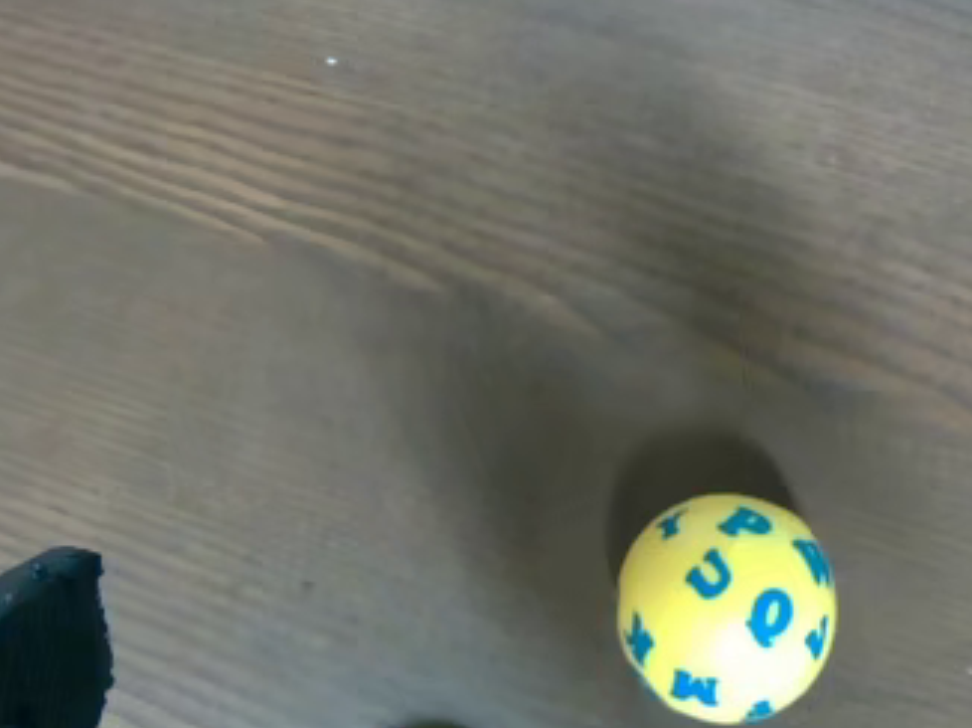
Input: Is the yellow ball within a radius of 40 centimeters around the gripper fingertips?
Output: yes
